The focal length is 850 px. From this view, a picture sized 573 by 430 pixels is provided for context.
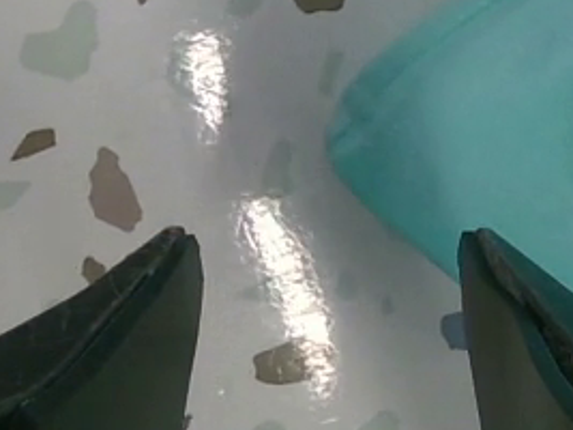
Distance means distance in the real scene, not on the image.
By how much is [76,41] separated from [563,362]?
5.66 inches

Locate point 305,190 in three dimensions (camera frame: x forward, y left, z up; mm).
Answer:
(203, -5, 6)

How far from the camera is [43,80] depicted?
0.652 feet

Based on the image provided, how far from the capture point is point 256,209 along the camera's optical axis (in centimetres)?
20.6

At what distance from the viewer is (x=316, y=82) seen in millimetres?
194

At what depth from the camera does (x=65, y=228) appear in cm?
21.1

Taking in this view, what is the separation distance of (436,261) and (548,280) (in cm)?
9.4

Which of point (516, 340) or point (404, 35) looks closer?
point (516, 340)

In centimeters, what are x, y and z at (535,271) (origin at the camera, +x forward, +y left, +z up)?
(11.7, -3.5, -0.8)

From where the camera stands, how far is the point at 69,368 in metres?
0.086

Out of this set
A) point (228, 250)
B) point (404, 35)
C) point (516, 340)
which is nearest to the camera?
point (516, 340)

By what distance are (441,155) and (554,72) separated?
0.032m

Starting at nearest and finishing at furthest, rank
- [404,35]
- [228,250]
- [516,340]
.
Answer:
[516,340]
[404,35]
[228,250]

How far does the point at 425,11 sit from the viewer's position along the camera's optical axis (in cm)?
18.6

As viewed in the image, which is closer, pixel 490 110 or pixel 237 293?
pixel 490 110

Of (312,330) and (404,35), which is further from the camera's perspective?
(312,330)

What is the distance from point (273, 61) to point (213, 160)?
0.092ft

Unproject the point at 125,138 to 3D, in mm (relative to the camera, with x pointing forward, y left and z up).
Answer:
(202, 38, 18)

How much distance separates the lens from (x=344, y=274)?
210 millimetres

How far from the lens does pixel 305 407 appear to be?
22.3 centimetres

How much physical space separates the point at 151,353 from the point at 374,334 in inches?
4.38

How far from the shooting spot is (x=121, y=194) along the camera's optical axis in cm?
20.7

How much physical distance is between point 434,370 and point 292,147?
68 mm
